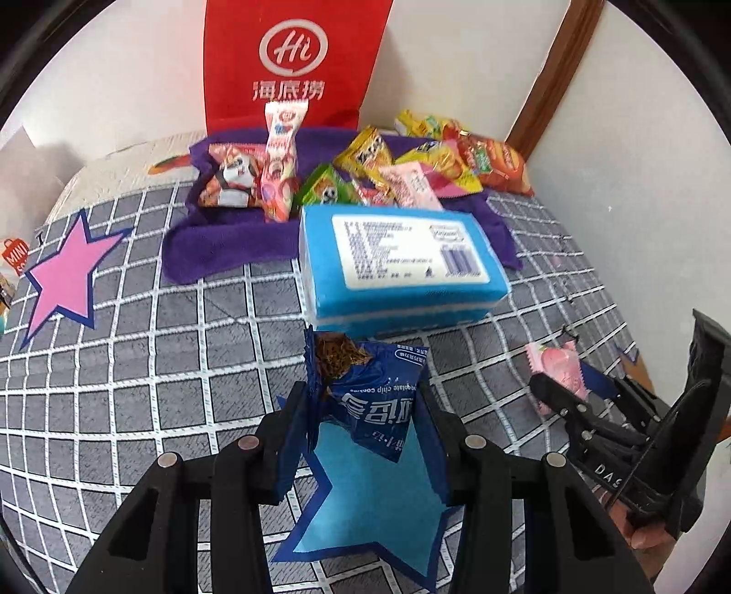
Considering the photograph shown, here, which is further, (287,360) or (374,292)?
(287,360)

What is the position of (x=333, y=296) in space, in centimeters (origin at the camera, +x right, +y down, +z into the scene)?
(-1.6, -1.2, 16.4)

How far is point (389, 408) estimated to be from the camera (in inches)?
4.35

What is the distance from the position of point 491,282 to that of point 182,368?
0.788 ft

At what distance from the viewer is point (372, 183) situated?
29.6 centimetres

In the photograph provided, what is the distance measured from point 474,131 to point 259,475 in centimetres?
74.4

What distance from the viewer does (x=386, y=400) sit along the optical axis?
0.11 meters

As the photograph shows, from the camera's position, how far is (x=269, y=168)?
204 mm

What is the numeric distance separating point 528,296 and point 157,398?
0.37 m

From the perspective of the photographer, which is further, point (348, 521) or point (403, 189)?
point (403, 189)

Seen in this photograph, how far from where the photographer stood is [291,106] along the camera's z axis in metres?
0.19

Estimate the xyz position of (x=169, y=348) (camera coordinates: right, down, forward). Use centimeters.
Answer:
(-14.2, 2.3, 17.3)

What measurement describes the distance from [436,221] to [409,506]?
21.5 centimetres

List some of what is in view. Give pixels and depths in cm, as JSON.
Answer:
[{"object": "checked bedcover", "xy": [150, 360], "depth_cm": 16.4}, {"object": "blue cookie packet", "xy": [371, 392], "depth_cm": 11.1}]

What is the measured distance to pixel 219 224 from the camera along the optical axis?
235mm

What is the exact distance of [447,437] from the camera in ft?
0.26

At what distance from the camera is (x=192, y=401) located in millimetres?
160
